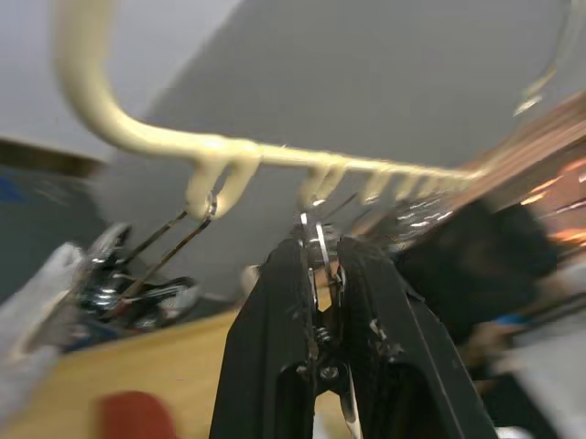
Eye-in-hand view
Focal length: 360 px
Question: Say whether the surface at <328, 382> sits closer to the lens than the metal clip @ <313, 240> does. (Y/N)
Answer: Y.

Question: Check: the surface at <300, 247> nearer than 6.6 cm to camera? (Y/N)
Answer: N.

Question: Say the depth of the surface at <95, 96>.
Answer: 9.0 cm.

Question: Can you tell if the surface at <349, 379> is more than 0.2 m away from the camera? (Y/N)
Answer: N.

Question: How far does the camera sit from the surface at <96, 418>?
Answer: Close to 24.1 cm.

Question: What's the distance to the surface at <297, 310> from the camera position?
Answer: The surface at <297, 310> sits about 6.7 cm away.

